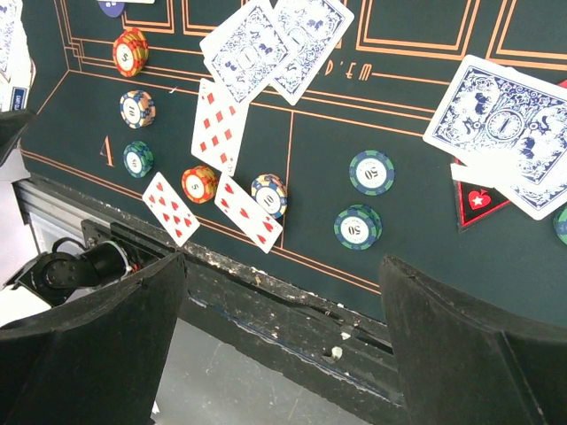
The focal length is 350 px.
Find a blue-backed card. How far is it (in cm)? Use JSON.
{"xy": [254, 49], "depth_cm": 31.4}
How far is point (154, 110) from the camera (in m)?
0.408
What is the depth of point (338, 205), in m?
0.331
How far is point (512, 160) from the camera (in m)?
0.235
